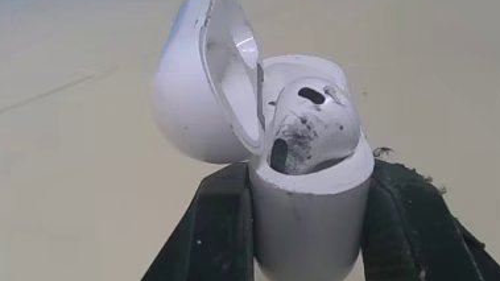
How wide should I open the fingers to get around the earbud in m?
About 0.013 m
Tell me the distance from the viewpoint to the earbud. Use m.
About 0.076 m
